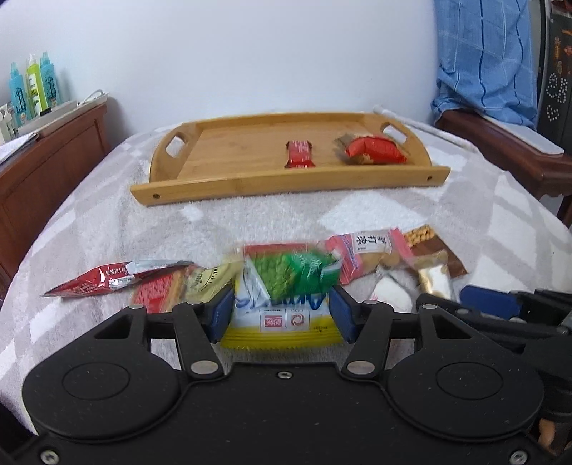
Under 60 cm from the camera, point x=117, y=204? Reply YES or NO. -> YES
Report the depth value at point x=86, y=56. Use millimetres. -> Roughly 475 mm from the viewpoint.
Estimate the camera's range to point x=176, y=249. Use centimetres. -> It's roughly 23 cm from the lens.
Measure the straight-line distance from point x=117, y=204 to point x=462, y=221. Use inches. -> Estimated: 16 in.
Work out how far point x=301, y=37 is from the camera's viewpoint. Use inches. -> It's about 22 in away.
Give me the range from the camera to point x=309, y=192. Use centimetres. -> It's roughly 29 cm from the lens.
